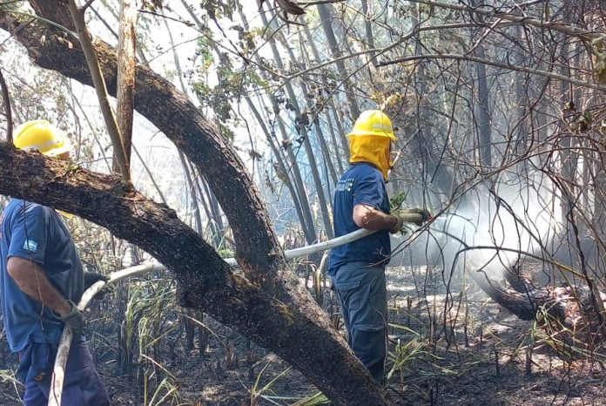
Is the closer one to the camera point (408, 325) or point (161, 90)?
point (161, 90)

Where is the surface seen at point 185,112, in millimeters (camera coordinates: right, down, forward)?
(-740, -565, 3459)

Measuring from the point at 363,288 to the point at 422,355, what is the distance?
1207 mm

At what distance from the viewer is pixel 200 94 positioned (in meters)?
4.41

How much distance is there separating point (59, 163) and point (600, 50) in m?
2.15

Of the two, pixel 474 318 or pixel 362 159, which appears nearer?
pixel 362 159

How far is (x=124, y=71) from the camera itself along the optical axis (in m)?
2.83

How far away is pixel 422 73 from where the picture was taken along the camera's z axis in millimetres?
4574

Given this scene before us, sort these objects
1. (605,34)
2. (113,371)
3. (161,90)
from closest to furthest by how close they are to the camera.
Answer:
(605,34)
(161,90)
(113,371)

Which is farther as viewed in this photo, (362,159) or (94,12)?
(94,12)

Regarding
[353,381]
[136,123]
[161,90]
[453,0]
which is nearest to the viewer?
[353,381]

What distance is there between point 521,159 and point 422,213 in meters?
1.61

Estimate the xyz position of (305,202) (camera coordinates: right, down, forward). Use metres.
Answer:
(0.03, -0.01, 6.99)

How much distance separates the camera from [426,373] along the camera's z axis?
401 centimetres

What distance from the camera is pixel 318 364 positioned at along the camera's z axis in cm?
269

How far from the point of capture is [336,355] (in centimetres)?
271

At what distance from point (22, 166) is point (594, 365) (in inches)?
139

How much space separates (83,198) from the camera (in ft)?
7.84

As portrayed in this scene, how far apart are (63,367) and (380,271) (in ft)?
6.16

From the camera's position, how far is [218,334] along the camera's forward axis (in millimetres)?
5184

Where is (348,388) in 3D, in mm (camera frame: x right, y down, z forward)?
(227, 920, 2740)

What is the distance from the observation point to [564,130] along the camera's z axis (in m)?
2.60

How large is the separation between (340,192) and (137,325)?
2.19 meters
